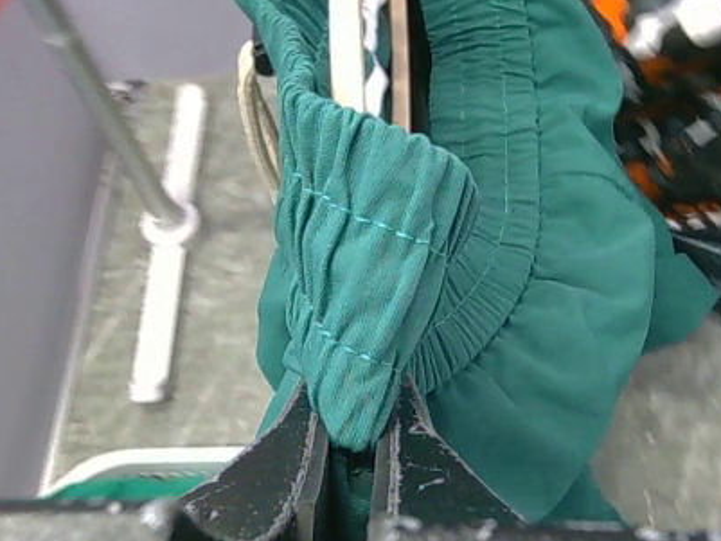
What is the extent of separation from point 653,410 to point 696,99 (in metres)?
0.279

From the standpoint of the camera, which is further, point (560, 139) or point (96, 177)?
point (96, 177)

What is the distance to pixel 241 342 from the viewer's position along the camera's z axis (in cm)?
66.1

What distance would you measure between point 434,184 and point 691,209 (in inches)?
15.77

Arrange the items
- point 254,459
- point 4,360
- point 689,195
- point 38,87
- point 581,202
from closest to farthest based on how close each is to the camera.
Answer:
point 254,459
point 581,202
point 689,195
point 4,360
point 38,87

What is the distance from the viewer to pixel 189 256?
71.5 cm

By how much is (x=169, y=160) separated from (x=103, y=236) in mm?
105

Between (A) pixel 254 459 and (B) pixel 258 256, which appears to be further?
(B) pixel 258 256

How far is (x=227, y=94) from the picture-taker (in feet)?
2.718

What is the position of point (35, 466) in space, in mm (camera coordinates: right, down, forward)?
(-290, 175, 632)

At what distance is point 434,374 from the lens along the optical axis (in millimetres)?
182

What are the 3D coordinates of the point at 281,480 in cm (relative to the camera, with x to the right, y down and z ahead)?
(-1.0, 2.6, 8.7)

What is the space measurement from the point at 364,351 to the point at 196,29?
0.768 metres

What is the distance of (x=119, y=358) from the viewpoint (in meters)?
0.668

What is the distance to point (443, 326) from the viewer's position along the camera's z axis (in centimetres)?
19.4

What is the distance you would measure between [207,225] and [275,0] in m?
0.576

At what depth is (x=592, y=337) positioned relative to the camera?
224mm

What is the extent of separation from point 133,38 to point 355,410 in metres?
0.798

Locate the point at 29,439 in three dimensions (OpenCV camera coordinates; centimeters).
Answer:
(-29.6, 15.2, 63.5)

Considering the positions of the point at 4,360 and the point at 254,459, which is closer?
the point at 254,459

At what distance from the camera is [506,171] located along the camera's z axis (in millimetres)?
249

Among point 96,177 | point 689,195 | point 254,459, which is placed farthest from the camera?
point 96,177

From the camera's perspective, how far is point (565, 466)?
0.202 m
